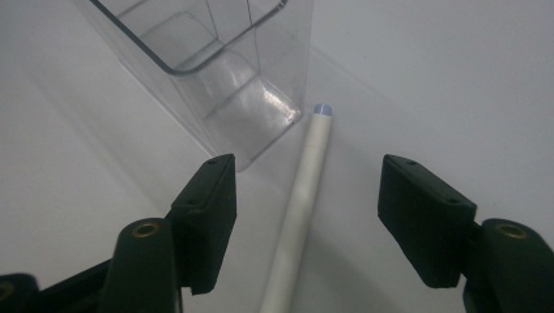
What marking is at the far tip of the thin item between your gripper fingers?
A bluish-grey end
What's the distance to the white pen-like stick at (301, 201) from the camera position?
Approximately 0.144 metres.
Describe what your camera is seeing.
Two black gripper fingers are open on either side of a white pen-like stick lying on a pale surface, next to a clear plastic container.
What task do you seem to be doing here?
Probably picking up the white stick
